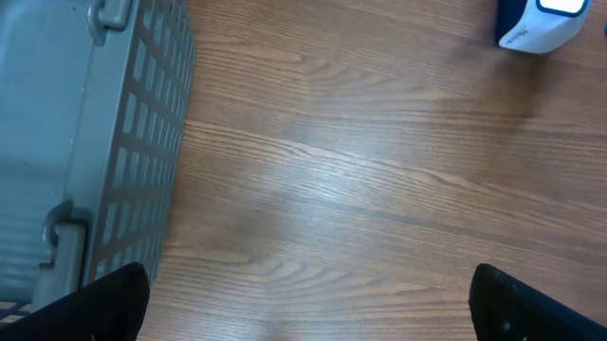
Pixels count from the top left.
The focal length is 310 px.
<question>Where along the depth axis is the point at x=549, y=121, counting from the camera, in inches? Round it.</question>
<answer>Approximately 19 inches.</answer>
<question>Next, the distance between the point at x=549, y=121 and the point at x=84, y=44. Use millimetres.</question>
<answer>673 millimetres</answer>
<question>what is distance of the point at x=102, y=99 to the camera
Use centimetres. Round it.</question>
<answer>Depth: 17 centimetres.</answer>
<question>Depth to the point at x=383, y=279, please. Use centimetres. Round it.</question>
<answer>Looks like 43 centimetres.</answer>
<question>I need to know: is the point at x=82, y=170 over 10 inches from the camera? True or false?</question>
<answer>false</answer>
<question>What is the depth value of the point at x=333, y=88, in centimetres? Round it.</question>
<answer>The depth is 43 centimetres.</answer>
